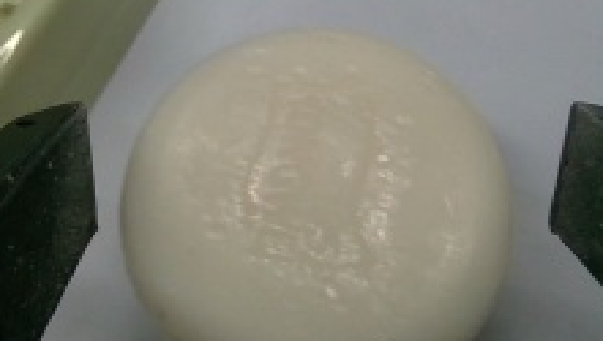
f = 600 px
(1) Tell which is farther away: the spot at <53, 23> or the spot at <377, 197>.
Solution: That would be the spot at <53, 23>.
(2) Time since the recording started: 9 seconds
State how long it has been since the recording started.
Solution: It has been 9 seconds since the recording started.
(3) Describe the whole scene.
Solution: A rounded, cream-coloured object that looks like a bar of soap sits on a plain greyish surface between two dark gripper fingers. Part of a pale yellowish-green object shows in the top left corner.
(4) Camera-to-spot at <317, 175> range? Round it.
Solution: Maybe 4 in.
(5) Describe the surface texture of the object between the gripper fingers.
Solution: It is mostly smooth, with small shiny bumps and uneven marks across its top.
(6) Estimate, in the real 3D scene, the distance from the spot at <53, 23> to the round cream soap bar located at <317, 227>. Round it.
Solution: ~3 in
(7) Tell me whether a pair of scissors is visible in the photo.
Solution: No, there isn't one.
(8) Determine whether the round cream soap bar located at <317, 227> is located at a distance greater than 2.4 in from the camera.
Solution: Yes.
